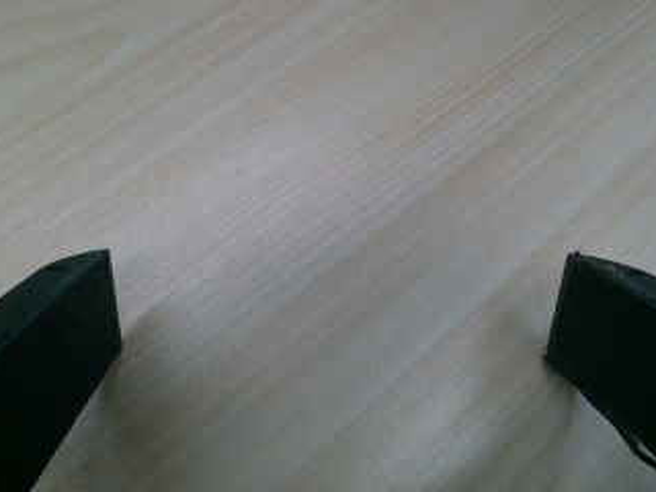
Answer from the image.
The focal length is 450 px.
Operator: I want to know how far the surface at (244,201) is from the camera.
Robot: ~11 cm
Operator: At what distance from the camera does the surface at (326,107) appear?
Robot: ~13 cm
Operator: What is the depth value of the surface at (646,267)?
Robot: ~12 cm
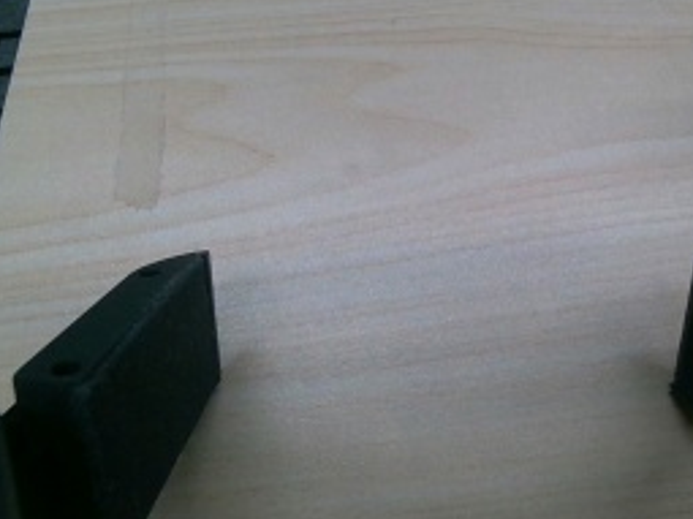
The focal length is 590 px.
Operator: I want to know how far the surface at (283,264) is from the camera.
Robot: ~12 cm
Operator: At what distance from the camera does the surface at (194,210) appear?
Robot: ~13 cm
Operator: What is the depth value of the surface at (278,123)?
Robot: ~13 cm
